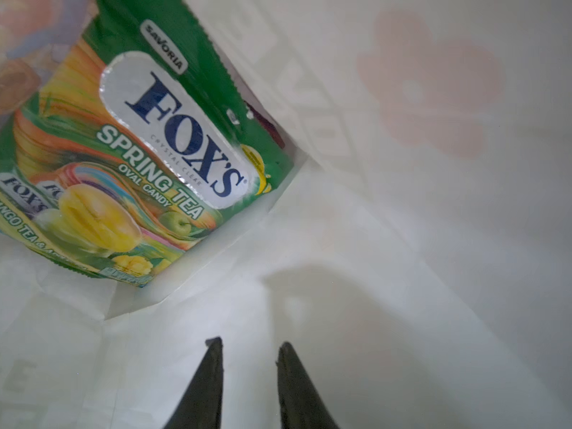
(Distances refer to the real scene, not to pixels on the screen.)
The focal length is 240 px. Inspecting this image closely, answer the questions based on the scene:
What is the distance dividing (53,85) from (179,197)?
0.239 feet

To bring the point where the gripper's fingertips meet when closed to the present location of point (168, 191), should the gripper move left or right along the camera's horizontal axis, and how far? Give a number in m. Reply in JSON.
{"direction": "left", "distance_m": 0.056}

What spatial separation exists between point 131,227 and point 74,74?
0.279 feet

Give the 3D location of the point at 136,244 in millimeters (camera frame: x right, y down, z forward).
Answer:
(-103, 19, 150)

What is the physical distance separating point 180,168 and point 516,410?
0.168 m

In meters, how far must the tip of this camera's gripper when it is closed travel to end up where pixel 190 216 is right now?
0.089

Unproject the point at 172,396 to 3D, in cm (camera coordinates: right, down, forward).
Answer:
(-7.5, 11.2, 14.8)

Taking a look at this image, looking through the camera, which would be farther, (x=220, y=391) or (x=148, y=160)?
(x=148, y=160)

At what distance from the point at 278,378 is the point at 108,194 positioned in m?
0.125

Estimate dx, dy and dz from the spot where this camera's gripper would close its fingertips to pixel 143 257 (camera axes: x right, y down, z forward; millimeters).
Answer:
(-87, -21, 66)

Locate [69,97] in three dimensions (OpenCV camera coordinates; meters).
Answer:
(-0.096, -0.049, 0.093)

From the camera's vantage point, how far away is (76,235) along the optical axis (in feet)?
0.445

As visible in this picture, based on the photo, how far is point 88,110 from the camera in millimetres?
96

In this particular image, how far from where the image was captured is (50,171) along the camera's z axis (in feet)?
0.351

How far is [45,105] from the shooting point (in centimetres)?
9.2

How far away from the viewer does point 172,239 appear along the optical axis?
0.516ft

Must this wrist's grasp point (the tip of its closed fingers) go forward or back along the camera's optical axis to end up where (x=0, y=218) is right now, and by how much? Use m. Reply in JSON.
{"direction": "forward", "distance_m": 0.023}

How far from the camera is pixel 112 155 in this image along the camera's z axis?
0.109 m

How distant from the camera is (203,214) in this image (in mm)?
151

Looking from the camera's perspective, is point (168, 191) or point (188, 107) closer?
point (188, 107)

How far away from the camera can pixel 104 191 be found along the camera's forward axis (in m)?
0.122

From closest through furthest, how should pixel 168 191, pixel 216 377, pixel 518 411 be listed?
pixel 216 377 < pixel 518 411 < pixel 168 191

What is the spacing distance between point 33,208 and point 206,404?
14.2cm

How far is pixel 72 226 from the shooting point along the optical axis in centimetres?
13.0

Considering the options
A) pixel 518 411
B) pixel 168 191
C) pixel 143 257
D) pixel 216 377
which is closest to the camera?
pixel 216 377

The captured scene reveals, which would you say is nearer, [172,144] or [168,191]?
[172,144]
